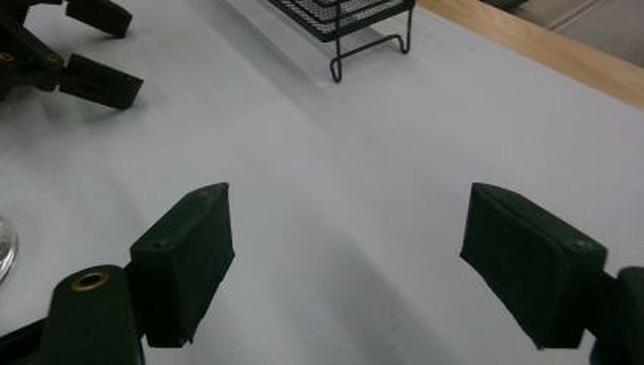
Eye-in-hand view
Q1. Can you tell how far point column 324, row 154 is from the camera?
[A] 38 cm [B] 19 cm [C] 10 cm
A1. [B] 19 cm

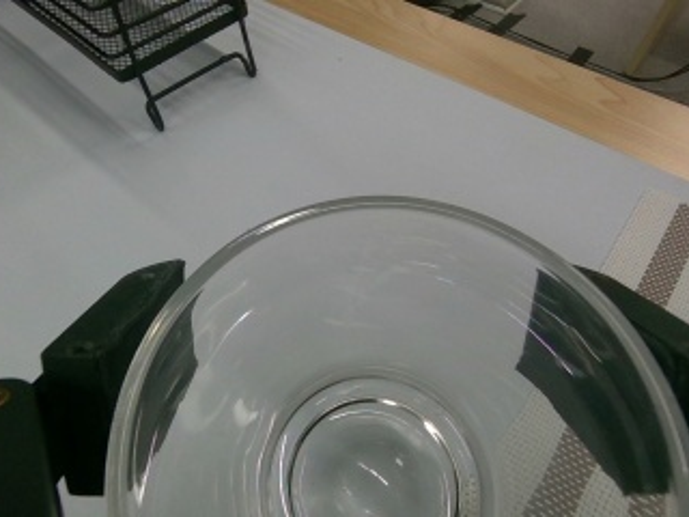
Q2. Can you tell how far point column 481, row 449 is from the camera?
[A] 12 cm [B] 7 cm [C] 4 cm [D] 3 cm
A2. [A] 12 cm

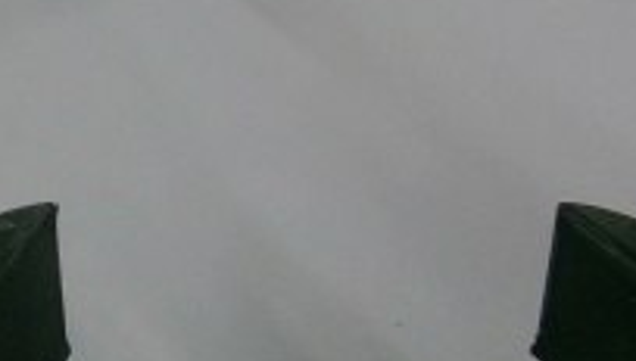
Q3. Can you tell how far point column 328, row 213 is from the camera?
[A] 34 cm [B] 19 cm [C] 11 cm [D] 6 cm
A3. [B] 19 cm

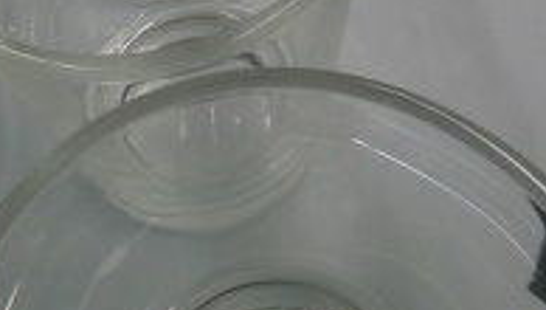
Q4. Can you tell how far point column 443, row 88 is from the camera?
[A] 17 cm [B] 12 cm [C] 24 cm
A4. [A] 17 cm

